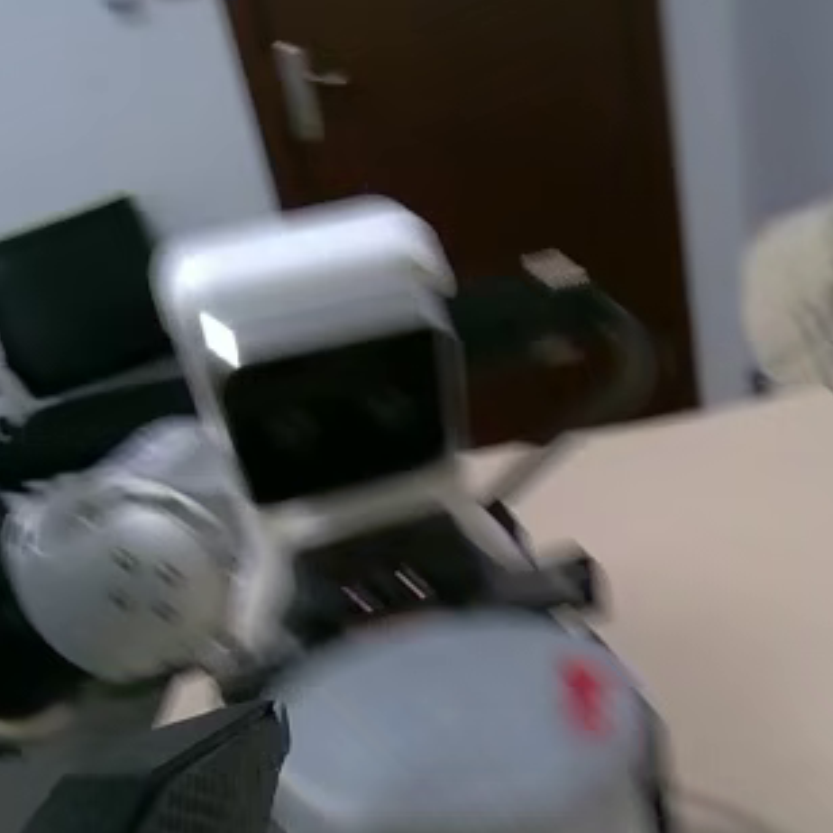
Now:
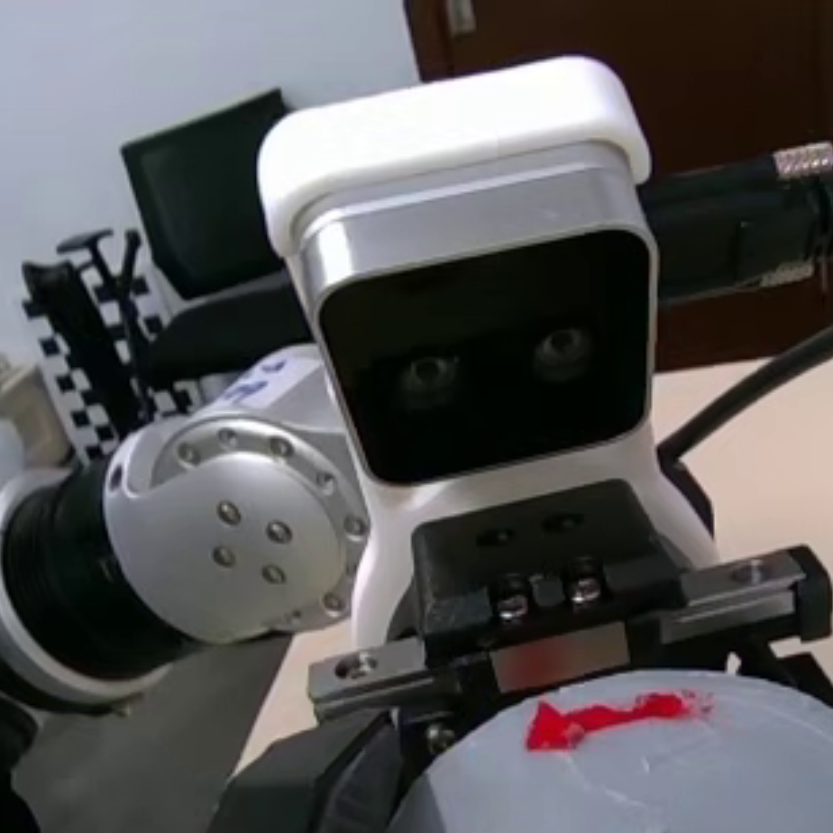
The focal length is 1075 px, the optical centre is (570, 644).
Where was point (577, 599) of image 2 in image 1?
[409, 585]
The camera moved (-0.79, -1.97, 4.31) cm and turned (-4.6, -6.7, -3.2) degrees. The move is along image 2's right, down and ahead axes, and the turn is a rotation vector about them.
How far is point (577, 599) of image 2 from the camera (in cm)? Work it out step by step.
Match in image 1: (409, 585)
Lens distortion: small
Without the rotation = (409, 585) rotated by (4.6, 6.7, 3.2) degrees = (541, 493)
Disparity in y = 493 - 599 = -106 px
Pixels from centre = 493 - 644 = -151 px
Depth = (focal length * move down - pixels from centre * move ahead) / disparity = (1075 * (-1.97) - (-151) * 4.31) / (-106) = (-2117.75 - (-650.81)) / (-106) = -1466.94 / (-106) = 13.8 cm
